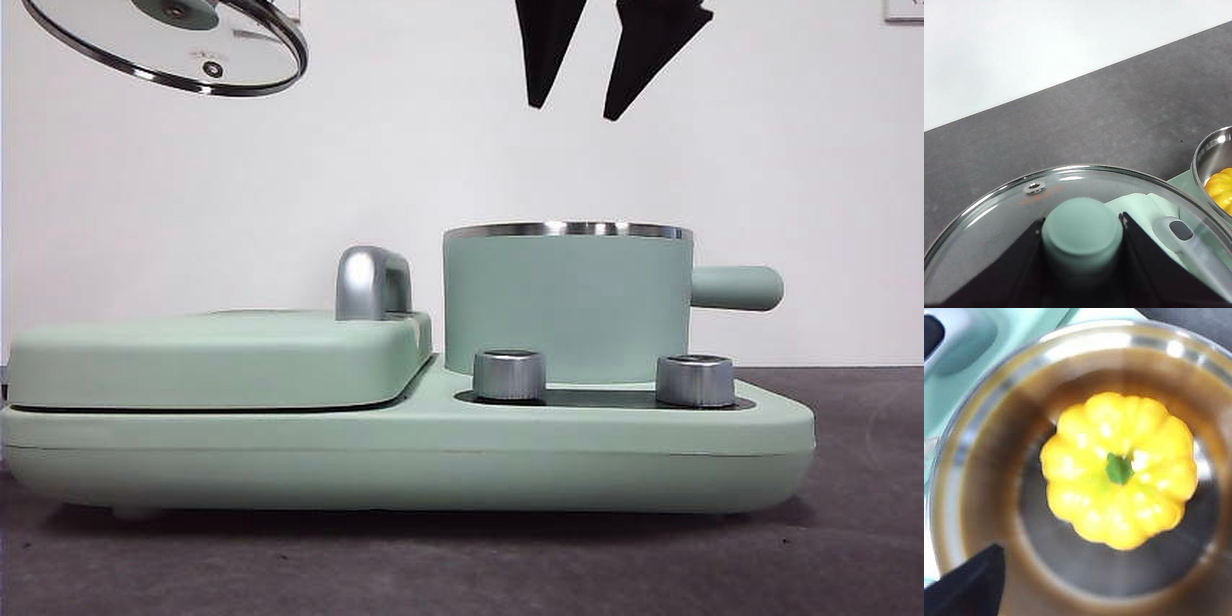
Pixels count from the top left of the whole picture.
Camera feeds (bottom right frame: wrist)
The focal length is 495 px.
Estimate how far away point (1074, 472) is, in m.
0.235
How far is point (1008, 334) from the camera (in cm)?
25.3
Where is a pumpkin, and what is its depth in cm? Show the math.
Position in the image: (1119, 469)
Endpoints: (1083, 537), (1156, 400)
Apparent size = √((1156 - 1083)² + (537 - 400)²) = 155 px
Real size ≈ 7.6 cm
Depth = focal length · real size / apparent size = 495 · 7.6 / 155 = 24.3 cm
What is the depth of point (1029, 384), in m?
0.214
